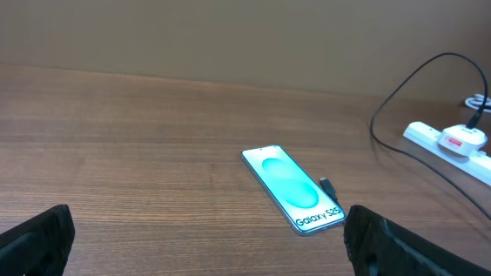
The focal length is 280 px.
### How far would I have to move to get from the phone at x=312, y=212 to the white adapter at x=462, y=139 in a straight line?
Approximately 32.1 cm.

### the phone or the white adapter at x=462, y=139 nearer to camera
The phone.

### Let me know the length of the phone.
Approximately 14.4 cm.

